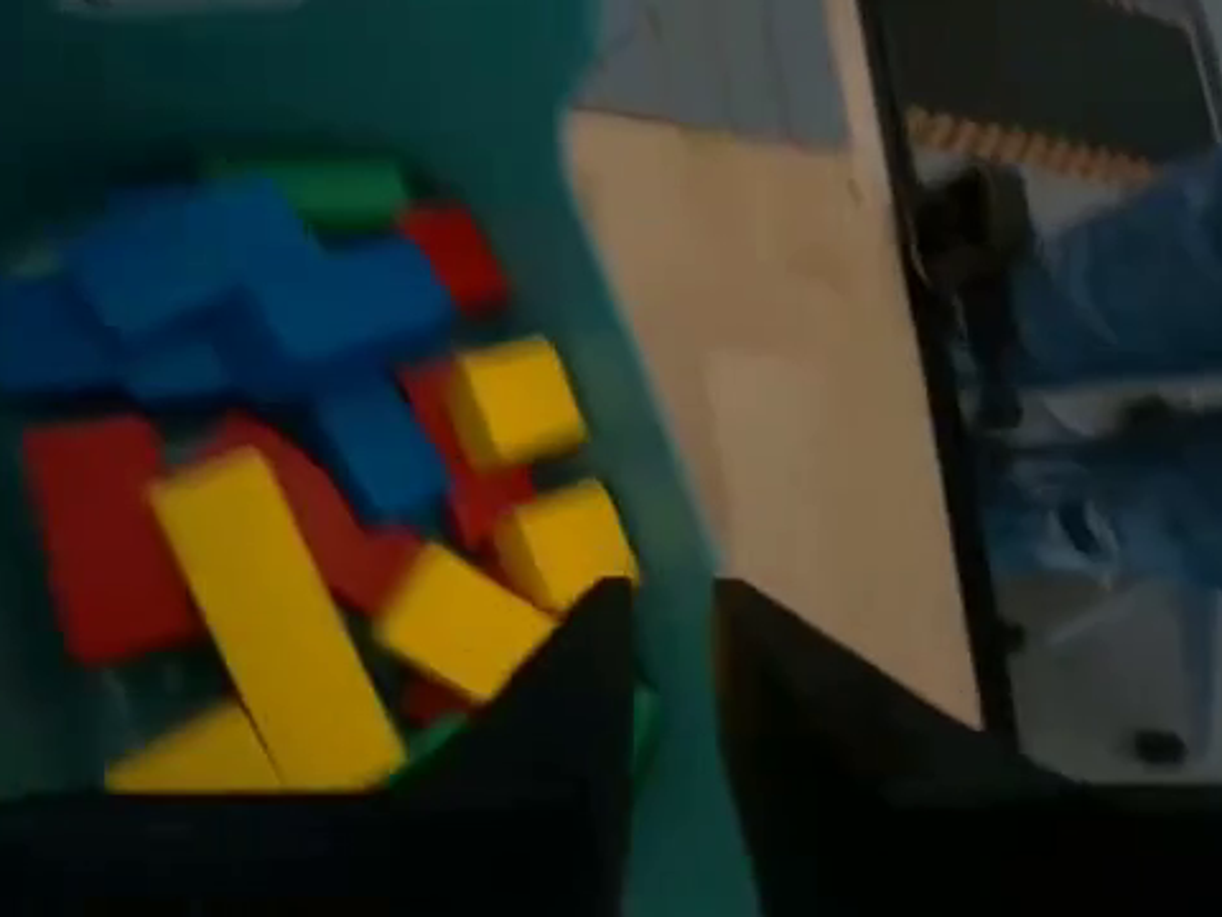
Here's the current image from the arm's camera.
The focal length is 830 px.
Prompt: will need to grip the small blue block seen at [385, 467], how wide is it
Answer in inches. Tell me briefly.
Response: 1.0 inches

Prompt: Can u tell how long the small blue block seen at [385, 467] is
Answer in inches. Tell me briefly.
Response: Roughly 1.7 inches at its longest.

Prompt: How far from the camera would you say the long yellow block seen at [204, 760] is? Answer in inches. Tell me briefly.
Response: It's about 6.5 inches away.

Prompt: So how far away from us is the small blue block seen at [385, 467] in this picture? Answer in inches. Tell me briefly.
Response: Estimated at 8.7 inches.

